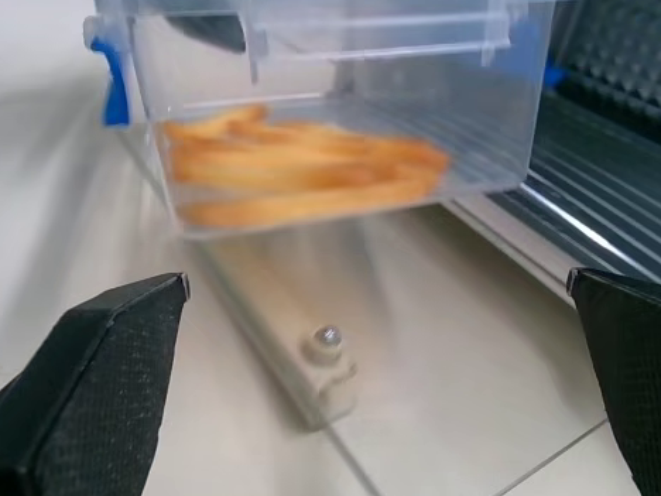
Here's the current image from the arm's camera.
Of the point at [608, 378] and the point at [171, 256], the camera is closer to the point at [608, 378].
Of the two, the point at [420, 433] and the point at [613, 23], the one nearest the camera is the point at [420, 433].
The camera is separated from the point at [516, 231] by 26.9 cm.
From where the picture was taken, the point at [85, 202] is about 32.6 cm away.
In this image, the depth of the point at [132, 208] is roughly 32.7 cm.
